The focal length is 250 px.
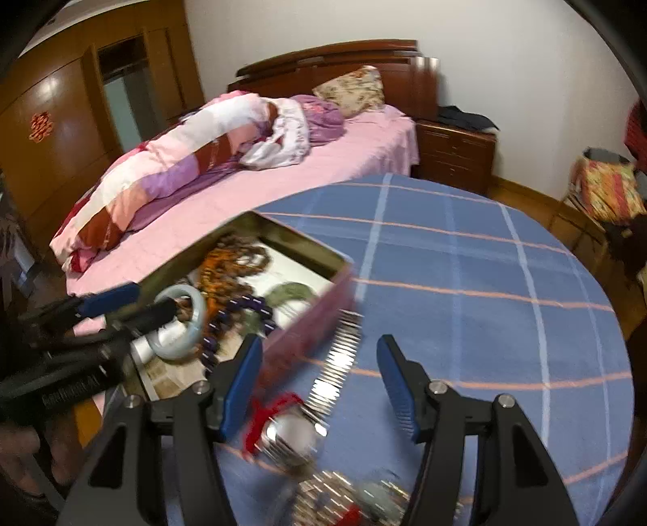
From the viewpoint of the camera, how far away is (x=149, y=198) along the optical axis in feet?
2.33

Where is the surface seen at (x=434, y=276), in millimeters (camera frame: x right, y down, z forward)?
(115, 0, 219)

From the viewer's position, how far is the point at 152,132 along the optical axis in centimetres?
218.4

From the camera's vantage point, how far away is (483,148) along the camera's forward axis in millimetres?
1074

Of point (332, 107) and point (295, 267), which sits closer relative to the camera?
point (295, 267)

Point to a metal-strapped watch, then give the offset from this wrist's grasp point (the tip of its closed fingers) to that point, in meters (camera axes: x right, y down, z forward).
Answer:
[291, 437], offset (-0.016, 0.065, 0.004)

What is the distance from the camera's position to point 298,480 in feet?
0.40

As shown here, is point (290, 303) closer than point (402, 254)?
Yes

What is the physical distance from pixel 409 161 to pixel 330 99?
0.67 metres

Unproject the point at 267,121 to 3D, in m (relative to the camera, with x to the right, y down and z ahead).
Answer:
(-0.206, -0.668, 0.903)

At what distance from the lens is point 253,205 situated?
0.68 meters

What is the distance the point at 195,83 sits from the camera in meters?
2.09

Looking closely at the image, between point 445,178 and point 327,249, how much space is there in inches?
61.22

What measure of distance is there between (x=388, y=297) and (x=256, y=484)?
7.30 inches

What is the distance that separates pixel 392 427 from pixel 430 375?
0.05 m

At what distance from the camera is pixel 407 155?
1.19 m

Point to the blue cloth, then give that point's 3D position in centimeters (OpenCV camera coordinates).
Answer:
(465,283), at (14.4, 0.7, 20.6)

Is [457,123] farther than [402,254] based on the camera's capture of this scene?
Yes

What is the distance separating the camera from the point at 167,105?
1.91 meters
